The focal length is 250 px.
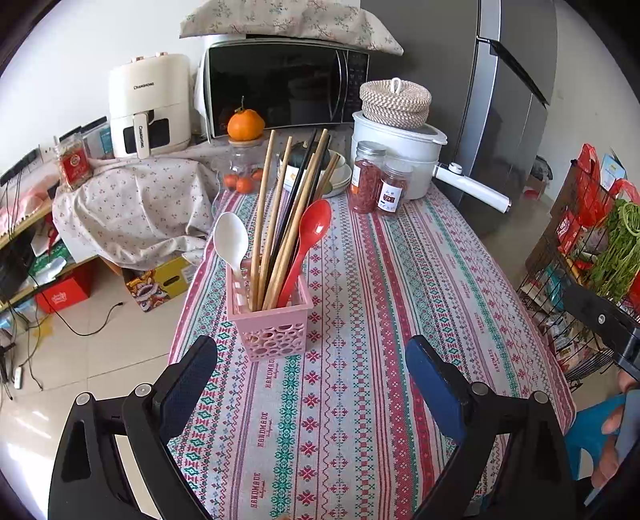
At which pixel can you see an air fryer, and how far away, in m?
(148, 104), 0.394 m

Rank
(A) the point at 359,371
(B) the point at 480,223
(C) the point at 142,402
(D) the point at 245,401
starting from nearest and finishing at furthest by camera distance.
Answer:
1. (C) the point at 142,402
2. (D) the point at 245,401
3. (A) the point at 359,371
4. (B) the point at 480,223

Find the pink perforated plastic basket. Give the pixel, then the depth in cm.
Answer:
(276, 326), 22.9 cm

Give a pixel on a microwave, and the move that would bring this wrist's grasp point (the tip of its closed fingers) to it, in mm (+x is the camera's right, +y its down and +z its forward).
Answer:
[280,88], offset (-82, -497, 367)

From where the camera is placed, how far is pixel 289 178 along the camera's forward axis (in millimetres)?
506

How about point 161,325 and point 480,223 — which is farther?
point 480,223

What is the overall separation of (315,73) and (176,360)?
702mm

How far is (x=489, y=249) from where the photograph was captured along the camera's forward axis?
1007 millimetres

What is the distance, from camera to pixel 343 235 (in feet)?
1.496

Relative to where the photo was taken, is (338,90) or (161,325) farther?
(161,325)

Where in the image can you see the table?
[400,320]

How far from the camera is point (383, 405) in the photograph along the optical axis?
0.240 m

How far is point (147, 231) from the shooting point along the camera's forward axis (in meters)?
0.550

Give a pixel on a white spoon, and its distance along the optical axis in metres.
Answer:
(231, 242), 0.239 metres

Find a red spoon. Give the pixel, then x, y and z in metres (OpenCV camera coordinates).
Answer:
[310,240], at (-0.002, -0.028, 0.235)

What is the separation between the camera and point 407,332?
312mm

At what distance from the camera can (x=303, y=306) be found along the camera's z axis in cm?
21.4

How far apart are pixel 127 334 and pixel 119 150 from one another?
0.540 metres

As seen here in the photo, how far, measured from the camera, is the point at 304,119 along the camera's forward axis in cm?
59.5

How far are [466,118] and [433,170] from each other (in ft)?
0.814

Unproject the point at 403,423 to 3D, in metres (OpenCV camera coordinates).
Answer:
(0.101, 0.171, 0.222)

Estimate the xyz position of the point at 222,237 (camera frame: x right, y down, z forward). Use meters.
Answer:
(-0.090, -0.032, 0.232)

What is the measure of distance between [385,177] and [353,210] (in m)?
0.105
